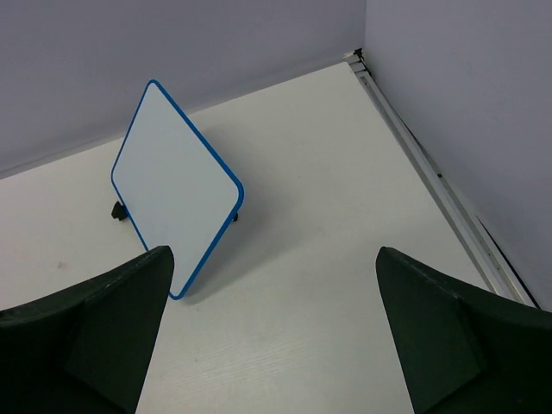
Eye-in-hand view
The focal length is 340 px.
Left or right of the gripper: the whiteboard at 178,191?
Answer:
Left!
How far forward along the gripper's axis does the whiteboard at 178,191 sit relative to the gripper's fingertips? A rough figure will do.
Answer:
That'd be 0.24 m.
